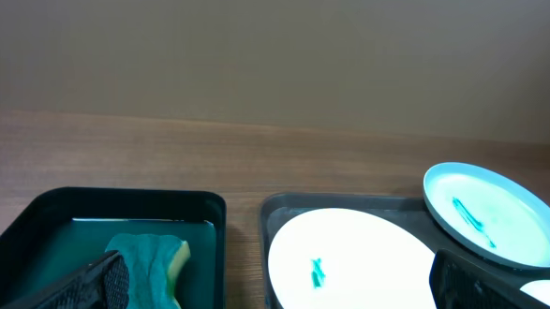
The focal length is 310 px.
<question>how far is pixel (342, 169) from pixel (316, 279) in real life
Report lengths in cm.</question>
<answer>about 24.4 centimeters</answer>
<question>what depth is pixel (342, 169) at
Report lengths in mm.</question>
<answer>about 508 millimeters</answer>
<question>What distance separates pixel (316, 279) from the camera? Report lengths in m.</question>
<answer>about 0.298 meters</answer>
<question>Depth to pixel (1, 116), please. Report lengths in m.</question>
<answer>about 0.515 meters</answer>
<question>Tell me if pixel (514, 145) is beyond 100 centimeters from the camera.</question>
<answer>no</answer>
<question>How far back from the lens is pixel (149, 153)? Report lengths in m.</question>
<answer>about 0.475 meters</answer>
